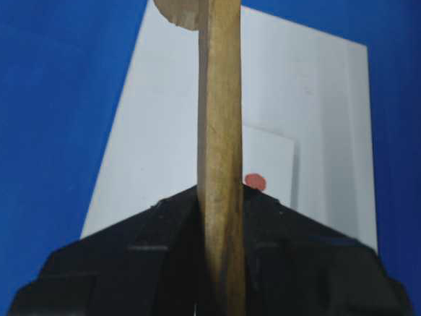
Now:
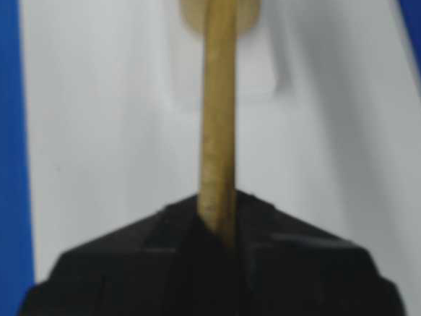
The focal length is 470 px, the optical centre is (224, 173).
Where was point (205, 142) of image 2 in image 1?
moved
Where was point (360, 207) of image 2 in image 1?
out of view
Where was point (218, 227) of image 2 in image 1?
moved
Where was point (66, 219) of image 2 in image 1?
out of view
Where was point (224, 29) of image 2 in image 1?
moved
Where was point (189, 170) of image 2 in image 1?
out of view
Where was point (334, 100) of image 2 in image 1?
out of view
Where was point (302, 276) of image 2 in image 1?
on the gripper
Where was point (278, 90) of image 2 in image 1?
out of view
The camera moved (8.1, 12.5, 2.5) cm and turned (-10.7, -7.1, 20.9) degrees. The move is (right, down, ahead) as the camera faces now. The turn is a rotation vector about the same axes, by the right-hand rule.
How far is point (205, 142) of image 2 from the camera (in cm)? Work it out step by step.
Same point in image 1: it moved, so can't triangulate
Depth by eye ≈ 12.4 cm
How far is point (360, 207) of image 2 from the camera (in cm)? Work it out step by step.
Same point in image 1: out of view, so can't triangulate
Depth by eye ≈ 25.2 cm
